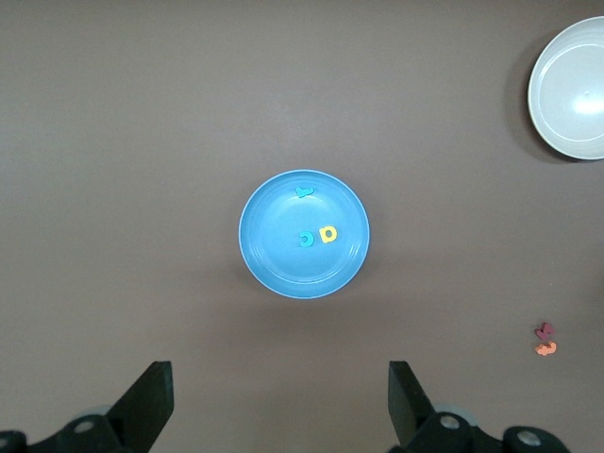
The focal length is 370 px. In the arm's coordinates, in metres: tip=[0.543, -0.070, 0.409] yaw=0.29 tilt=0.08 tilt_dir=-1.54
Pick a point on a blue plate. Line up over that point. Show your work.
Blue plate: at (305, 224)
Going straight down, the gripper lands at: (303, 228)
Gap right in the image ≈ 0.003 m
Gap up in the image ≈ 0.005 m
Image right, in the arm's axes = (cos(yaw), sin(yaw)) = (cos(0.29), sin(0.29)) = (0.958, 0.286)
Image up, in the arm's axes = (-sin(yaw), cos(yaw)) = (-0.286, 0.958)
Move = gap right * image right + gap up * image up = 0.003 * (0.958, 0.286) + 0.005 * (-0.286, 0.958) = (0.001, 0.006) m
Goal = tip + move = (0.543, -0.070) + (0.001, 0.006) = (0.544, -0.064) m
Length of the move = sqrt(0.001^2 + 0.006^2) = 0.006 m
Lined up before moving (within 0.02 m)? 0.006 < 0.02, so yes
